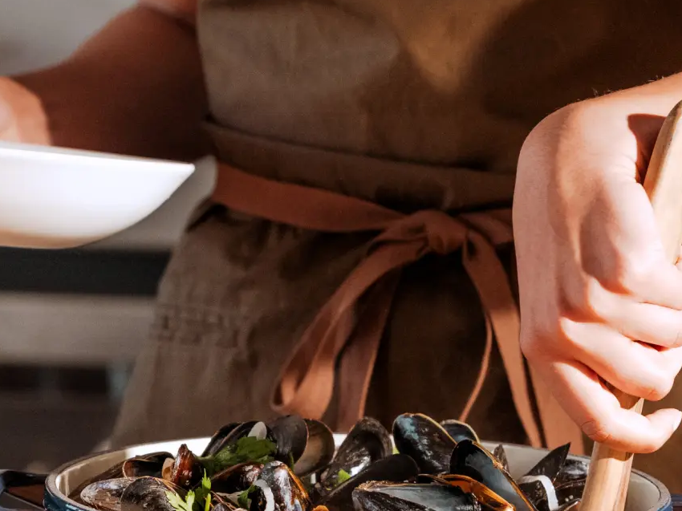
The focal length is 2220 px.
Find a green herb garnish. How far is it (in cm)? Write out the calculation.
Location: (239, 454)
Edge pixels: (204, 464), (274, 445)
Size in the image = sqrt((274 - 204)^2 + (464 - 445)^2) = 73 px
Actual size: about 3.3 cm
Depth = focal length * actual size / size in the image = 2220 * 3.3 / 73 = 100.4 cm
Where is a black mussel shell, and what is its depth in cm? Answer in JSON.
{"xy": [417, 509], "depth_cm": 93.3}
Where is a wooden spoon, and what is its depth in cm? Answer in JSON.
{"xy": [674, 223], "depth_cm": 93.4}
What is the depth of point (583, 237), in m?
0.935
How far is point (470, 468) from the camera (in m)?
0.971
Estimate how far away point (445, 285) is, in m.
1.356
